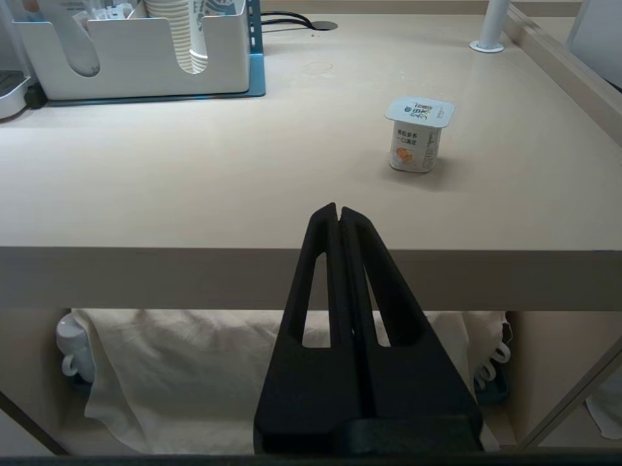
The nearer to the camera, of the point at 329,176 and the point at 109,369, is the point at 329,176.
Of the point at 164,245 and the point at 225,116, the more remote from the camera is the point at 225,116.
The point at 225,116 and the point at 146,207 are 7.5 inches apart.
